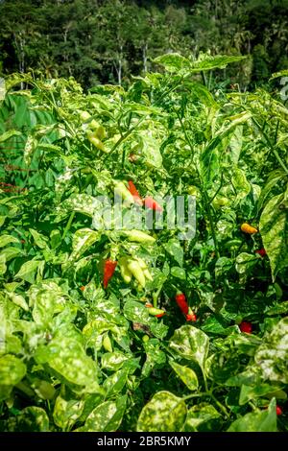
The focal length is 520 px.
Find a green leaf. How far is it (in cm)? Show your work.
Position in the image: (70, 362)
Edge pixels: (47, 345), (98, 386)
Span in pixels = sqrt((98 - 47)^2 + (386 - 345)^2) = 65 px
Real span ≈ 7.6 cm
Depth = focal length * real span / span in pixels = 520 * 7.6 / 65 = 60.8 cm
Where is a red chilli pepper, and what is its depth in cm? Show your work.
Position in the image: (108, 271)
Edge pixels: (104, 287), (111, 260)
Span in pixels = sqrt((111 - 104)^2 + (287 - 260)^2) = 28 px
Real span ≈ 4.6 cm
Depth = focal length * real span / span in pixels = 520 * 4.6 / 28 = 85.4 cm
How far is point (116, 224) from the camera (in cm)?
85.6
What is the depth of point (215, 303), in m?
1.087
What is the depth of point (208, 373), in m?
0.701
